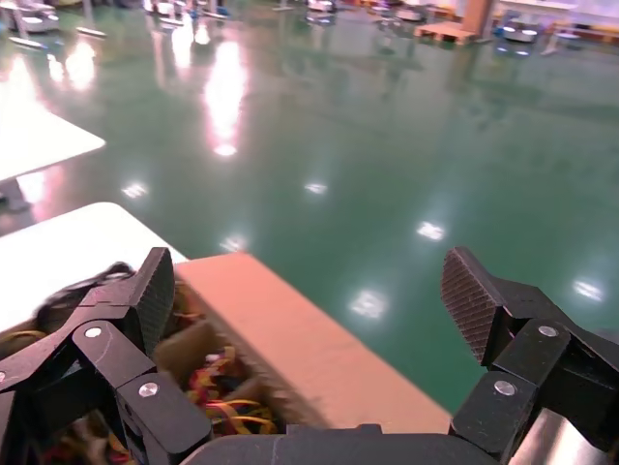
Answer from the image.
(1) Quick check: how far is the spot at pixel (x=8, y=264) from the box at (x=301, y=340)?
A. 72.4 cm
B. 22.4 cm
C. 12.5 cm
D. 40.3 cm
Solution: A
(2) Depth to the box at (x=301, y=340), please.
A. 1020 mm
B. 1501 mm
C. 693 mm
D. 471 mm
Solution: D
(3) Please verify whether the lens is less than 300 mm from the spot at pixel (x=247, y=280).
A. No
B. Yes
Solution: A
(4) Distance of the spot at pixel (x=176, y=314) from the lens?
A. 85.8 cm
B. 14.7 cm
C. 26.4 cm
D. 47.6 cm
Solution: D
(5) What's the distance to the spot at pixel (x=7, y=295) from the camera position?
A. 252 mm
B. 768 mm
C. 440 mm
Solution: B
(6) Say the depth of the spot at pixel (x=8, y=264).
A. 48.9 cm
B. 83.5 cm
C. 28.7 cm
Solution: B
